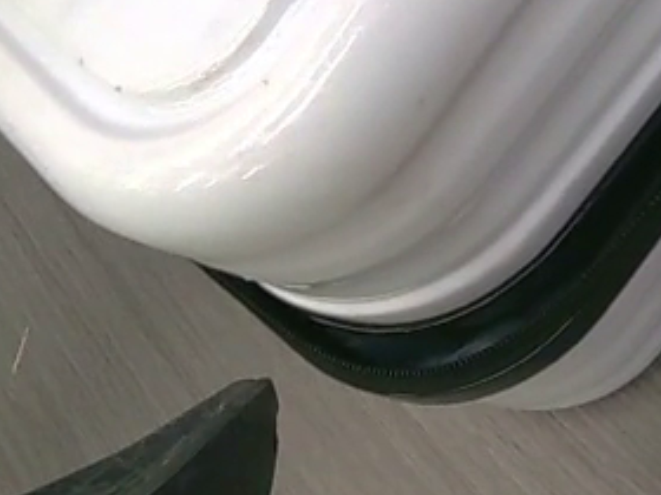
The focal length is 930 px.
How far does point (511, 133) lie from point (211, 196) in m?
0.063

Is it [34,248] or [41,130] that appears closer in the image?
[41,130]

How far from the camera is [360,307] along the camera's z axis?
231 mm

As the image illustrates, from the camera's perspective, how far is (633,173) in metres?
0.225

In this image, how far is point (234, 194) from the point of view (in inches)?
6.87

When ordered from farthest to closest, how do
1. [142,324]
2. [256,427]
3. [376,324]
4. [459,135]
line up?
[142,324] → [376,324] → [459,135] → [256,427]

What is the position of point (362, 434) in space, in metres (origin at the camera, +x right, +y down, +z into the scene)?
(0.013, 0.074, 0.370)

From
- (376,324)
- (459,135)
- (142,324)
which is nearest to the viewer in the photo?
(459,135)

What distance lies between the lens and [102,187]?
184mm

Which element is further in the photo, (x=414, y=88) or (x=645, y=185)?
(x=645, y=185)

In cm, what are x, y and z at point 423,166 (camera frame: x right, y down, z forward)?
(1.9, -1.6, 18.4)

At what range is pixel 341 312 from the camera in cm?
23.8

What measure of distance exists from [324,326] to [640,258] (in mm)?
86

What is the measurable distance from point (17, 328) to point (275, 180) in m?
0.348

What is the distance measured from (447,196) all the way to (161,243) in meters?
0.058

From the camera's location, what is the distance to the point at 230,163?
172 mm

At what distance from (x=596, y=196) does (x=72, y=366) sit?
31.0cm

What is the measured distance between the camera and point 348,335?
0.817 feet

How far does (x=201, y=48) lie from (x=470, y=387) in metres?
0.110

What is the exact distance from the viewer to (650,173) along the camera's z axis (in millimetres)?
224

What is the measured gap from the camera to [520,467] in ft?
1.089

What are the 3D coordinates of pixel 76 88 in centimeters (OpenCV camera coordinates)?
(-4.9, -3.1, 19.0)

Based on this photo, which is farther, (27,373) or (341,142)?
(27,373)
